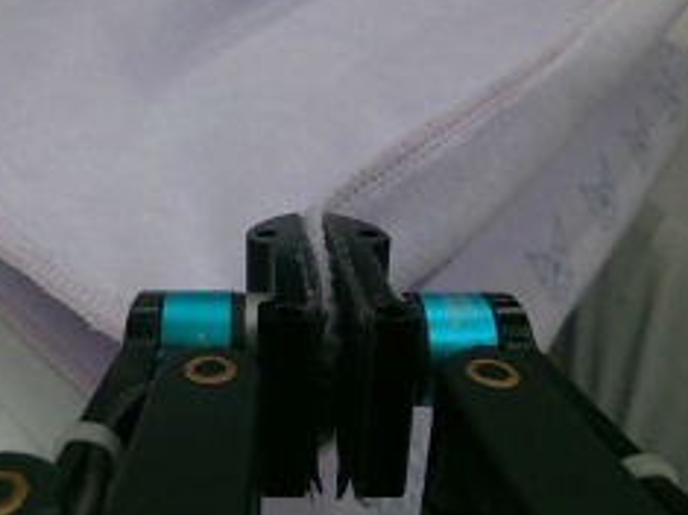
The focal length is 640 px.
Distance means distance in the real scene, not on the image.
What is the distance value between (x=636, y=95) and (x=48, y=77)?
261 millimetres

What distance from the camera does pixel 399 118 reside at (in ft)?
0.751

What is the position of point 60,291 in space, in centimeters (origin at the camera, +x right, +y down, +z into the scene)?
(-6.2, 0.7, 13.2)

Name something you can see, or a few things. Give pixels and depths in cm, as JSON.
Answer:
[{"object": "cloth", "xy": [215, 77], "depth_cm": 23.4}]

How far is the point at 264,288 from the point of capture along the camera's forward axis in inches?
3.88

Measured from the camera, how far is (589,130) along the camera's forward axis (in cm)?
27.9

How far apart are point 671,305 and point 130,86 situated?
0.319 meters

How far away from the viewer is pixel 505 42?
275 millimetres

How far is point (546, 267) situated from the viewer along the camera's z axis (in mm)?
227

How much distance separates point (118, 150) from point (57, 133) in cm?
1.9

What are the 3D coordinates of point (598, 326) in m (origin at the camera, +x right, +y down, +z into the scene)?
(0.140, 0.038, 0.381)

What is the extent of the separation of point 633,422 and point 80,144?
310mm

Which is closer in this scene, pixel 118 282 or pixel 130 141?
pixel 118 282

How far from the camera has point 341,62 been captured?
259 millimetres

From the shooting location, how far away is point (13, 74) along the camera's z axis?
0.602ft

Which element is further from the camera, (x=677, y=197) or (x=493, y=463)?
(x=677, y=197)

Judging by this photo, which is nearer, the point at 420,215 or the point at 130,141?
the point at 420,215

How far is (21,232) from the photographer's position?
14.7 cm
